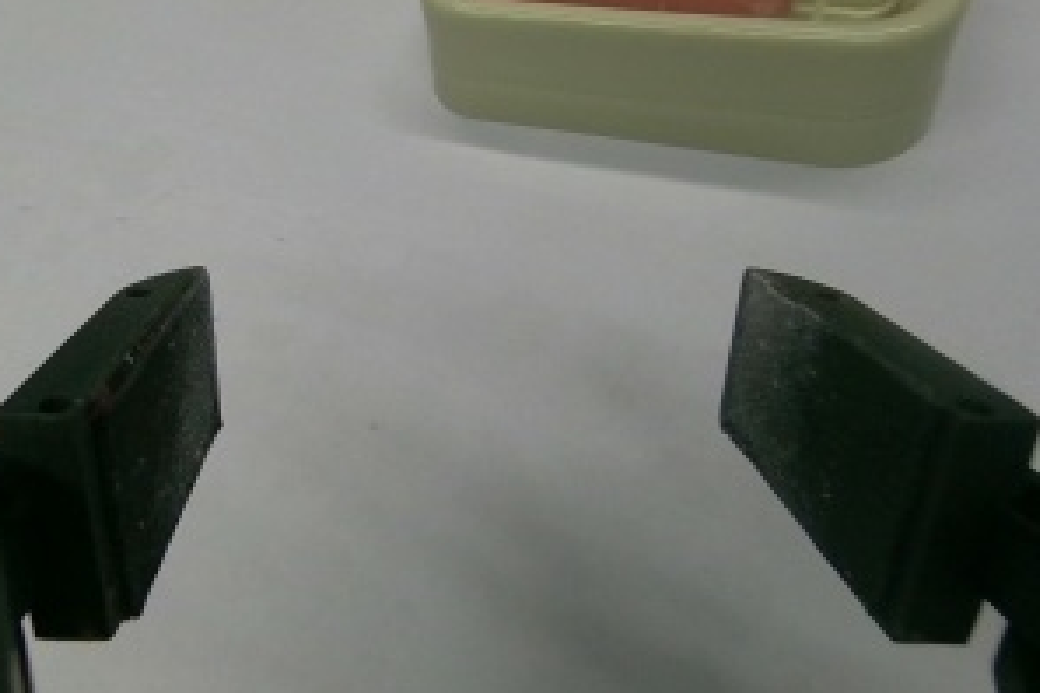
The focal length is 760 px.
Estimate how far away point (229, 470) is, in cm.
16.1
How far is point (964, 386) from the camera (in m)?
0.070
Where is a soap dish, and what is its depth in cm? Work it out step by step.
Position in the image: (803, 89)
Endpoints: (428, 17), (957, 17)
Size in the image = 957 - 428 = 529 px
Real size: about 11.2 cm
Depth = focal length * real size / size in the image = 760 * 11.2 / 529 = 16.1 cm
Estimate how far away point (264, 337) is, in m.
0.180
